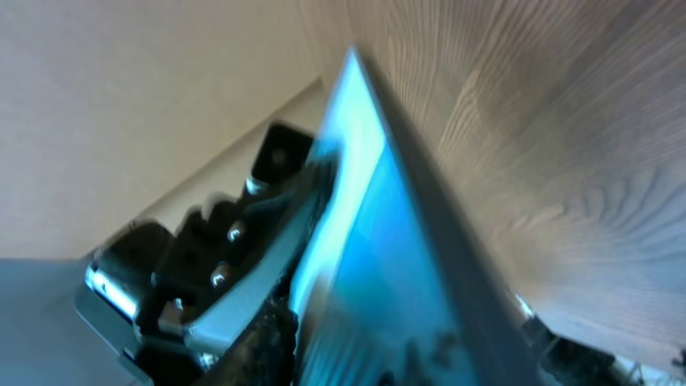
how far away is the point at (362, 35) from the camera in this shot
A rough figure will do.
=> 50 centimetres
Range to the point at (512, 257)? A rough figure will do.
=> 62 centimetres
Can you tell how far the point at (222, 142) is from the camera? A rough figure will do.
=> 85 centimetres
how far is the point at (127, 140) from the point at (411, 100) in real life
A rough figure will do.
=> 53 centimetres
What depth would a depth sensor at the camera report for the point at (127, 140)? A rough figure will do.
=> 65 centimetres
